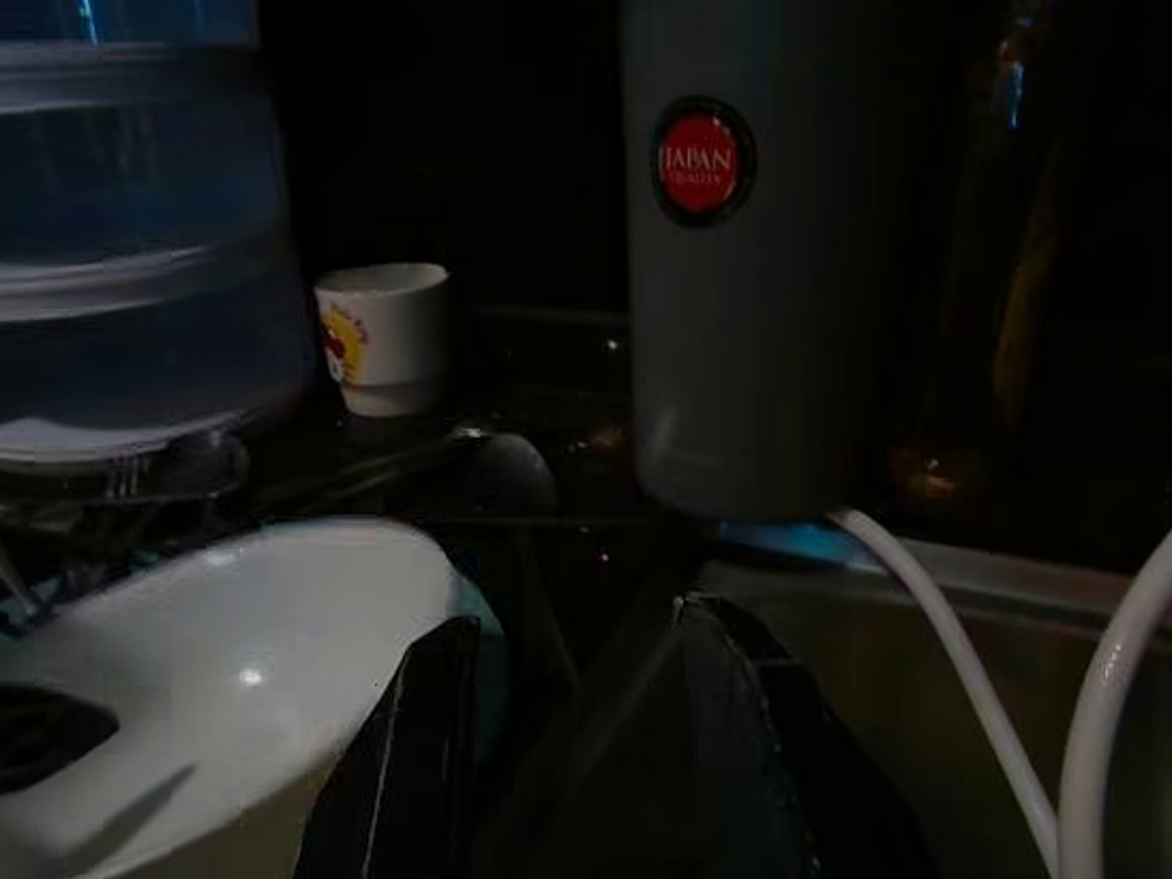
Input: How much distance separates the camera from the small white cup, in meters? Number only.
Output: 0.527
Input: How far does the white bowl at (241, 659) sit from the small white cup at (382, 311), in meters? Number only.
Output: 0.292
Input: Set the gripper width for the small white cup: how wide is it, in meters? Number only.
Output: 0.079
